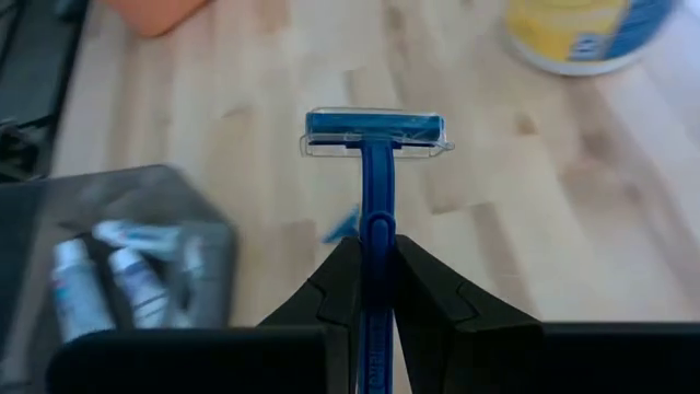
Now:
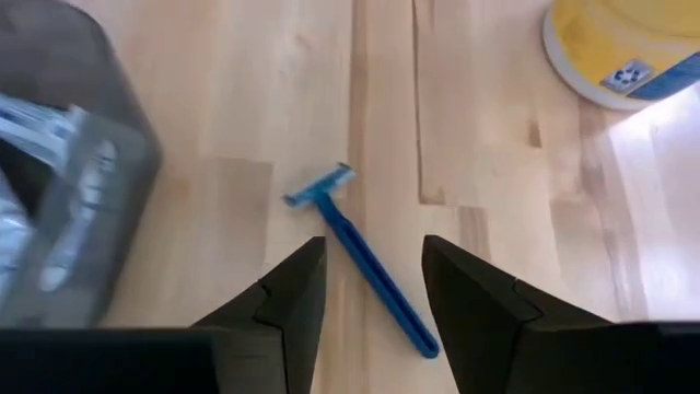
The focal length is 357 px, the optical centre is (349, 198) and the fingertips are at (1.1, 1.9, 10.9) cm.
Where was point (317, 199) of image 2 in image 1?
[348, 235]
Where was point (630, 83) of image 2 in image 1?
[596, 50]
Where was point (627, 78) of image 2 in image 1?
[587, 47]
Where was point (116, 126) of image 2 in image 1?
[208, 225]
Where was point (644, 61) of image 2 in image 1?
[588, 31]
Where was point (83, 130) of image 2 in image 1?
[187, 233]
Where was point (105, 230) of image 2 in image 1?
[211, 293]
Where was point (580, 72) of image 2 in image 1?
[547, 58]
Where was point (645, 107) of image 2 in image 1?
[629, 60]
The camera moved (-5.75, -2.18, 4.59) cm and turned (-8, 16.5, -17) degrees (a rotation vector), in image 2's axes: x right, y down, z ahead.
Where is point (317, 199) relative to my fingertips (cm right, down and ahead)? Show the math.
Match in image 1: (348, 235)
Lens distortion: small
With the camera's turn undone = (348, 235) rotated by (8, -16.5, 17) degrees = (240, 168)
Disparity in x = 240 - 317 = -77 px
Pixels from centre = 240 - 349 = -109 px
Depth = (focal length * move right - pixels from centre * move ahead) / disparity = (357 * (-5.75) - (-109) * 4.59) / (-77) = (-2052.75 - (-500.31)) / (-77) = -1552.44 / (-77) = 20.2 cm
Right of the camera = (x - centre x) * depth / focal length = (317 - 349) * 20.2 / 357 = -1.8 cm
Down from the camera = (y - centre y) * depth / focal length = (199 - 198) * 20.2 / 357 = 0.1 cm
Offset = (right, down, depth) - fingertips = (-1.8, 0.1, 20.2) - (1.1, 1.9, 10.9) = (-2.9, -1.8, 9.3) cm
Between the fingers? no
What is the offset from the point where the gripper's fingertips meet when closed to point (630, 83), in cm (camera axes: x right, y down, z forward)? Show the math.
Match in image 1: (596, 50)
Lens distortion: small
With the camera's turn undone = (596, 50) rotated by (8, -16.5, 17) degrees = (509, 75)
Disparity in x = 509 - 630 = -121 px
Pixels from centre = 509 - 349 = 160 px
Depth = (focal length * move right - pixels from centre * move ahead) / disparity = (357 * (-5.75) - 160 * 4.59) / (-121) = (-2052.75 - 734.4) / (-121) = -2787.15 / (-121) = 23.0 cm
Right of the camera: about 18.4 cm
Down from the camera: about -7.5 cm
Offset = (right, down, depth) - fingertips = (18.4, -7.5, 23.0) - (1.1, 1.9, 10.9) = (17.3, -9.4, 12.1) cm
Between the fingers? no
